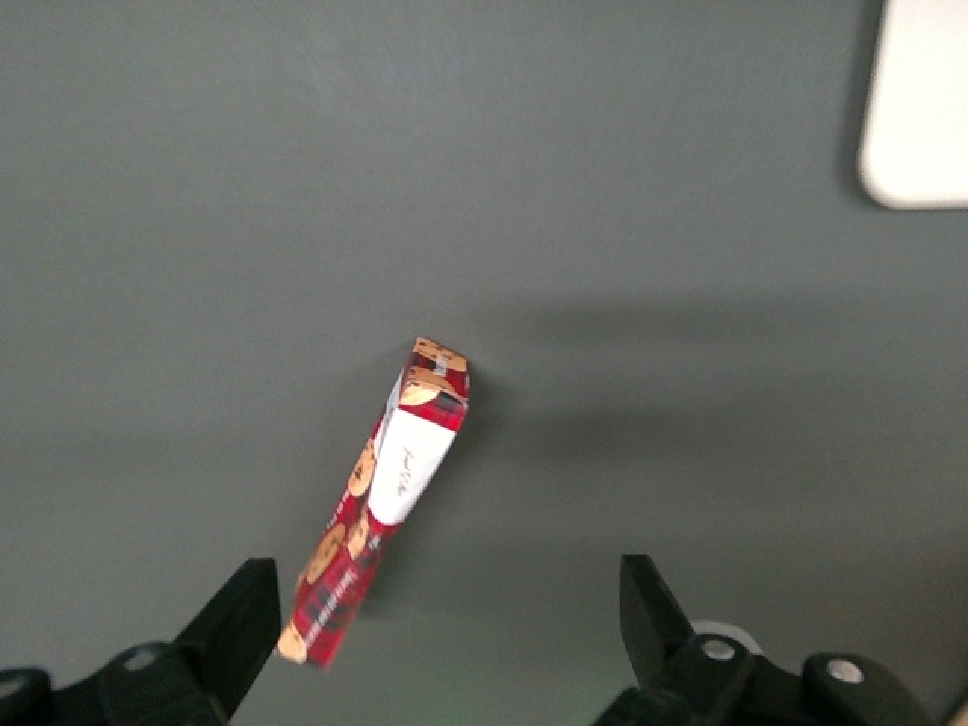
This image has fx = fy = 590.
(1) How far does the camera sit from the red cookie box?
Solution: Looks like 356 mm.
